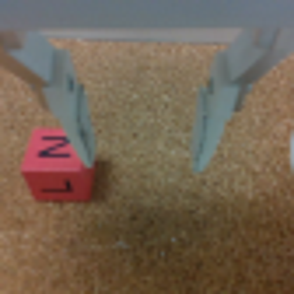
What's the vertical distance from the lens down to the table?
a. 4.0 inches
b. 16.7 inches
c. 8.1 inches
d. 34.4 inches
c.
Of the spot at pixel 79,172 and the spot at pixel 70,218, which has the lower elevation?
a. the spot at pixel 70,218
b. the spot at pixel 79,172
a.
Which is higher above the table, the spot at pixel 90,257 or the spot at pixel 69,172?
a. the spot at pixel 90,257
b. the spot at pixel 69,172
b.
